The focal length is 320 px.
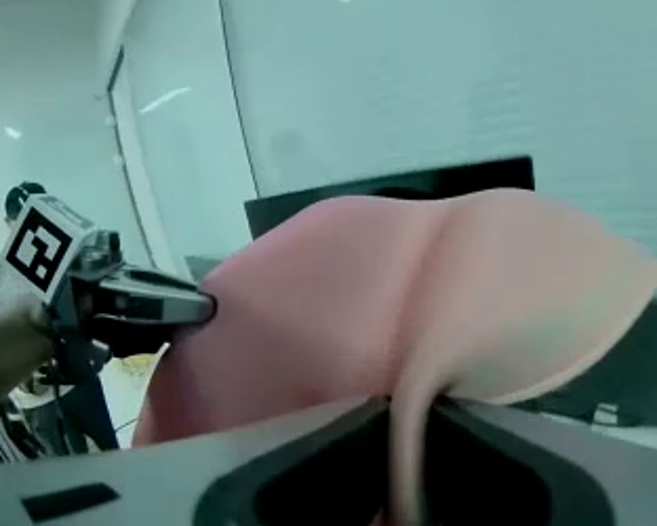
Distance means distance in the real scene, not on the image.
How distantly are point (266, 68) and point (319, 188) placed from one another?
0.474m

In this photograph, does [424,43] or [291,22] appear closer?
[424,43]

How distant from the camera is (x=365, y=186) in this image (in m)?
0.415

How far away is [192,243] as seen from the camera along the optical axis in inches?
63.52

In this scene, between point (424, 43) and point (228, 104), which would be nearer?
point (424, 43)

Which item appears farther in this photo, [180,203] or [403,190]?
[180,203]

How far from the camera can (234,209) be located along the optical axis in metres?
1.118

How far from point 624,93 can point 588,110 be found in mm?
53

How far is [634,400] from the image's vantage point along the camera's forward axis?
330 mm

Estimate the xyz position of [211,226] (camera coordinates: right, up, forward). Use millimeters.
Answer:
(-488, 149, 1331)

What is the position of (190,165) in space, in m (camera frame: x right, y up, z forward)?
(-0.591, 0.401, 1.308)

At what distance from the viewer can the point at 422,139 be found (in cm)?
50.4

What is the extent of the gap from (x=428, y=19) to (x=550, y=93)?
0.233 m

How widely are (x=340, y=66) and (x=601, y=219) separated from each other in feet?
1.805

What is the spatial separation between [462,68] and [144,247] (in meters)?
2.815

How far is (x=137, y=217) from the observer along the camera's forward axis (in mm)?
2499

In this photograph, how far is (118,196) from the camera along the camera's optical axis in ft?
8.331

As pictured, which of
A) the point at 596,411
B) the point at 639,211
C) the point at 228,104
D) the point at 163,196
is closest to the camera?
the point at 639,211

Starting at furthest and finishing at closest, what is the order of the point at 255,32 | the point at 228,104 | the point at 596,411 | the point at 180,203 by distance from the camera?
the point at 180,203 → the point at 228,104 → the point at 255,32 → the point at 596,411

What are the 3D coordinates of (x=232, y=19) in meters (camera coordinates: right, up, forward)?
(-0.309, 0.687, 0.791)

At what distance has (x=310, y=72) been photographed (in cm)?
64.1

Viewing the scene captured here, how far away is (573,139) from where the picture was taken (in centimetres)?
32.7

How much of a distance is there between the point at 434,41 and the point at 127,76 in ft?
7.130
